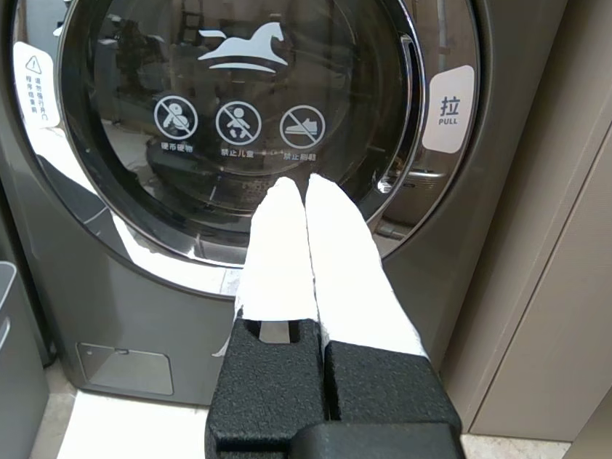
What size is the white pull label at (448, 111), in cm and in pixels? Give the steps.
Actual size ≈ 9.4 cm
Edges: (443, 152), (454, 69)
Size in the image = √((454 − 443)² + (152 − 69)²) = 84 px
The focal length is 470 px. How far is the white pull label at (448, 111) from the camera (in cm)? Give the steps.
Depth = focal length × actual size ÷ size in the image = 470 × 9.4 ÷ 84 = 52.6 cm
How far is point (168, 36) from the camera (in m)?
0.51
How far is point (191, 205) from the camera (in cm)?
61.9
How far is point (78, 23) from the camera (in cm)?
50.8
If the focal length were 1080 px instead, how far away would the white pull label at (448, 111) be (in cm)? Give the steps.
Depth = focal length × actual size ÷ size in the image = 1080 × 9.4 ÷ 84 = 120.9 cm
